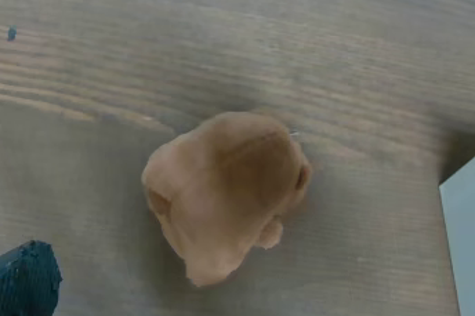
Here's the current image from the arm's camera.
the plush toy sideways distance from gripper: left by 19 mm
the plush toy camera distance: 257 mm
